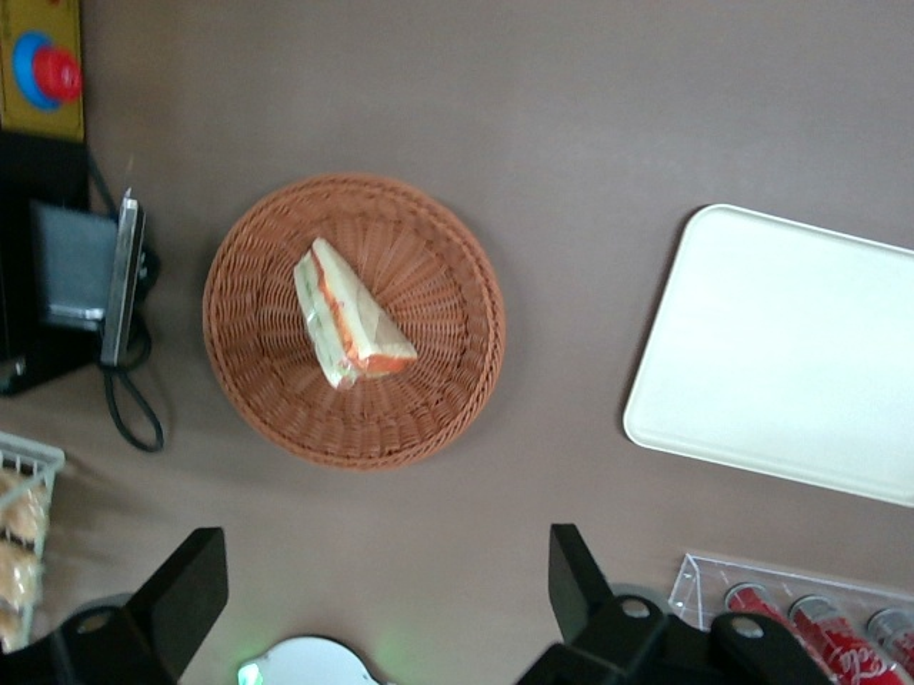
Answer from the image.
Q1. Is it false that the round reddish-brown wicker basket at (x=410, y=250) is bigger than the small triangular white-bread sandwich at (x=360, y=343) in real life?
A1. no

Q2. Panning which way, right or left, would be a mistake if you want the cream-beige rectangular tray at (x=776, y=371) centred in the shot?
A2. left

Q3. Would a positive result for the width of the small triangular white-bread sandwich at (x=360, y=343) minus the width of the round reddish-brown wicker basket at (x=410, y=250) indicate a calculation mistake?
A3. yes

